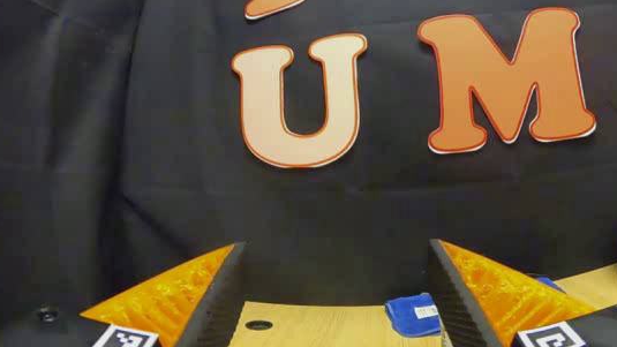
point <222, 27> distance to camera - 0.86 metres
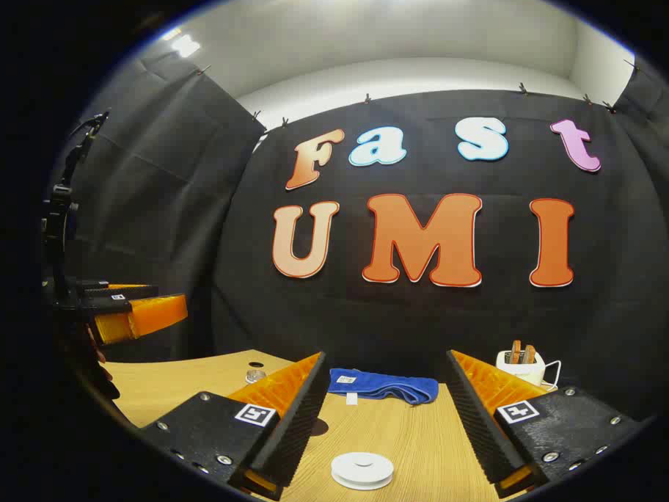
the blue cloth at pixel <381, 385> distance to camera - 0.51 metres
